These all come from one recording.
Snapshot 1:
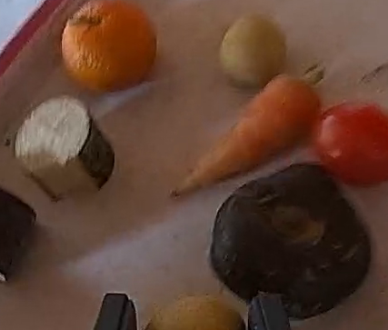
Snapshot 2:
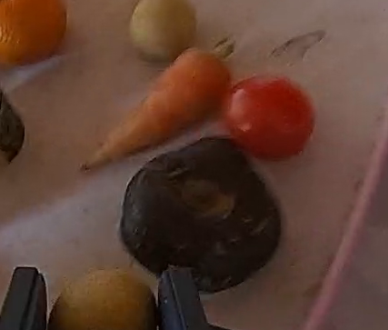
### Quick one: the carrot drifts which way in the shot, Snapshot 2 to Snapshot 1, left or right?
right

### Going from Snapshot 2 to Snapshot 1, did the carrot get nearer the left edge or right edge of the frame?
right edge

